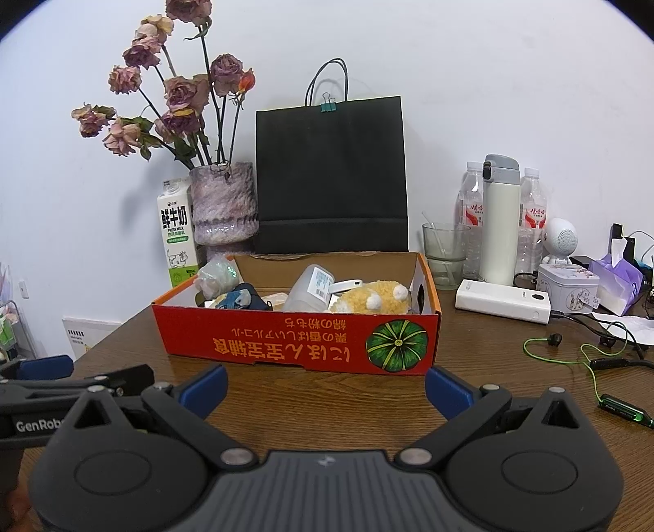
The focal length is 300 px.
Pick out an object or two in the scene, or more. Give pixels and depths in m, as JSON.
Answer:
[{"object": "white thermos", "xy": [499, 221], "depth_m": 0.414}, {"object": "red cardboard box", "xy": [294, 339], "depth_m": 0.301}, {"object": "translucent plastic container", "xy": [310, 288], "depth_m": 0.347}, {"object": "small round tin", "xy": [566, 286], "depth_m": 0.358}, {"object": "white power bank", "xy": [502, 300], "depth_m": 0.387}, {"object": "yellow plush toy", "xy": [374, 300], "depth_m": 0.309}]

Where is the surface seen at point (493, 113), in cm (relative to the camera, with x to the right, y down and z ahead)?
(33.1, -36.5, 46.4)

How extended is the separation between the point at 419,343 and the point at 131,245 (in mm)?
785

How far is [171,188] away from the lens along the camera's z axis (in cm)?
53.7

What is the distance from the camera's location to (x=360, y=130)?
0.436 meters

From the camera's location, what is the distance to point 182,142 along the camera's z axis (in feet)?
1.542

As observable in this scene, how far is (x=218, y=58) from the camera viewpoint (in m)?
0.349

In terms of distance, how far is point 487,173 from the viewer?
397mm

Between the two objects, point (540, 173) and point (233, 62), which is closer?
point (233, 62)

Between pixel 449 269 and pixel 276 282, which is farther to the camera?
pixel 276 282

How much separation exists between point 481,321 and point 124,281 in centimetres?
90.1

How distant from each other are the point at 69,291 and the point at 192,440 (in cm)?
120.7

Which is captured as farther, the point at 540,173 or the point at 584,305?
the point at 540,173

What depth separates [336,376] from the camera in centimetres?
30.6

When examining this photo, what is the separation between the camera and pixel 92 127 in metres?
0.393

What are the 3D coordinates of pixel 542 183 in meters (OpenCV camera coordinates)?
(0.452, -0.237, 0.493)

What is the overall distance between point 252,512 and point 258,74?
2.290 feet

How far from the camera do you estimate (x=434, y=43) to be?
1.396ft
